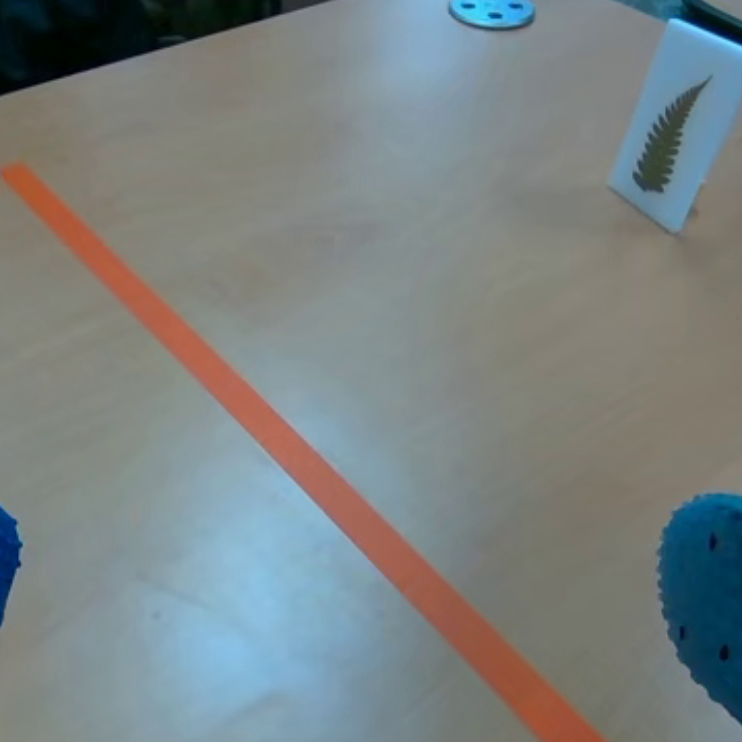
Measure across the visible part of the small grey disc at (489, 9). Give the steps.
True span: about 7.3 cm
Edges: (449, 9), (534, 9)
Span in pixels = 534 - 449 = 85 px
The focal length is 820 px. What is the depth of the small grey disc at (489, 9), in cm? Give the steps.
Distance from the camera = focal length * true span / span in pixels = 820 * 7.3 / 85 = 70.4 cm
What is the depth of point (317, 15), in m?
0.671
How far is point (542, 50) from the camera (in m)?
0.647
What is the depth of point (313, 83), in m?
0.602
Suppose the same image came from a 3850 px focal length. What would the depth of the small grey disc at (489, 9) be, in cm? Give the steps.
Distance from the camera = focal length * true span / span in pixels = 3850 * 7.3 / 85 = 330.6 cm
